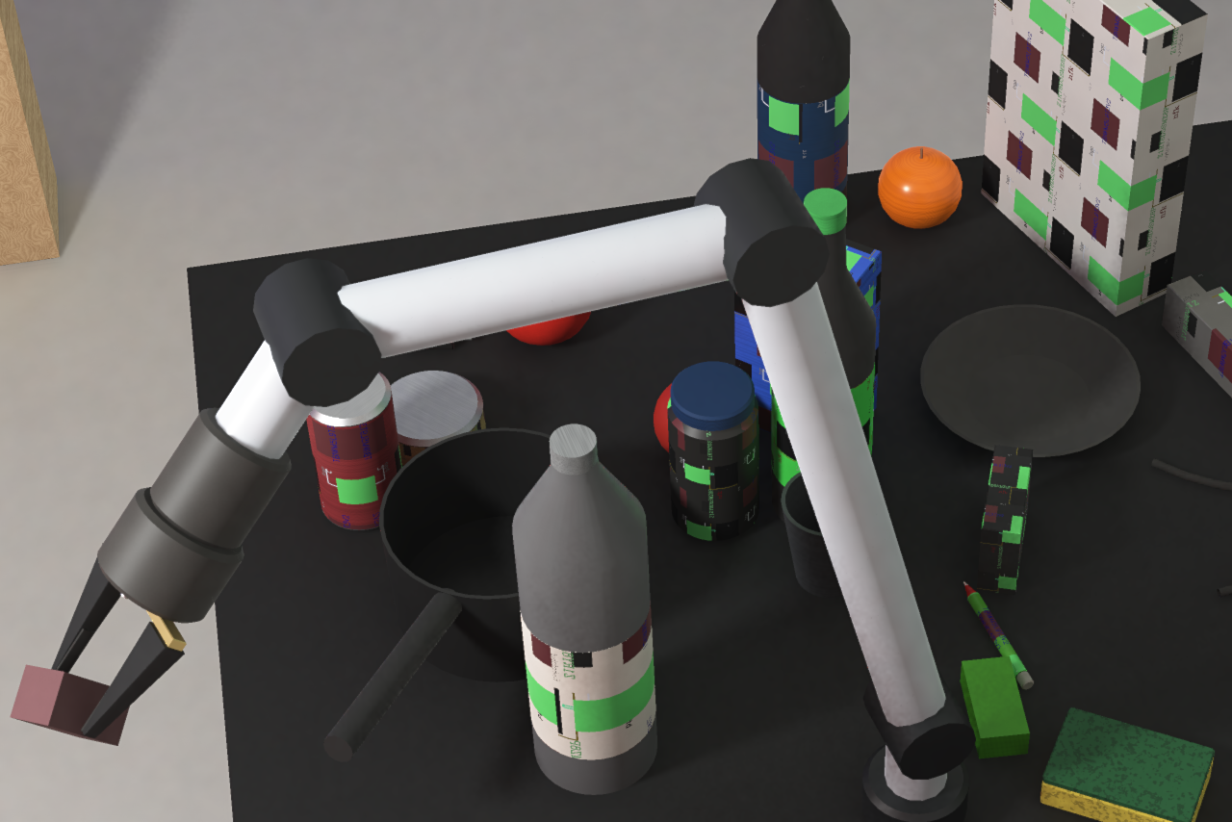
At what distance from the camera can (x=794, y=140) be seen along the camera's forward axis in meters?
2.259

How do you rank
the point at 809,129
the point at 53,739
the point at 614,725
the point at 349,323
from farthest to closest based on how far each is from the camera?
the point at 53,739, the point at 809,129, the point at 614,725, the point at 349,323

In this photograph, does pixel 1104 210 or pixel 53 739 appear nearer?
pixel 1104 210

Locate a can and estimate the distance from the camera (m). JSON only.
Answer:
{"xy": [355, 455], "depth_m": 2.059}

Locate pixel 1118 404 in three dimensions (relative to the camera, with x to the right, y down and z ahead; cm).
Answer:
(39.5, -0.5, 216.1)

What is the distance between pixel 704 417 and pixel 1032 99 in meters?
0.441

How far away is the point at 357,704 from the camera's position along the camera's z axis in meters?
1.848

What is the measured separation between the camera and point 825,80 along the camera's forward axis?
7.279ft

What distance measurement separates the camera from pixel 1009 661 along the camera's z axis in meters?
1.973

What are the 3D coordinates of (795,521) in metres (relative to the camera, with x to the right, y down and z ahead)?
(0.131, 0.080, 2.002)

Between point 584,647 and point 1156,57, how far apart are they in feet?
2.141

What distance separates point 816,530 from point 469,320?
65.5cm

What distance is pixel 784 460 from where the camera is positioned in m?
2.061

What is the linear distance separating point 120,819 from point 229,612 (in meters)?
0.768

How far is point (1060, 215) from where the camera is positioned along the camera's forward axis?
226.8 centimetres

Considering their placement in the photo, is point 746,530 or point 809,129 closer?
point 746,530

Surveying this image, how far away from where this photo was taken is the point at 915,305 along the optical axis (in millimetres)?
2276

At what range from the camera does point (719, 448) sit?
6.629 ft

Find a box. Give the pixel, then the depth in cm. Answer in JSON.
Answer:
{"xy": [1004, 520], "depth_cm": 200.9}
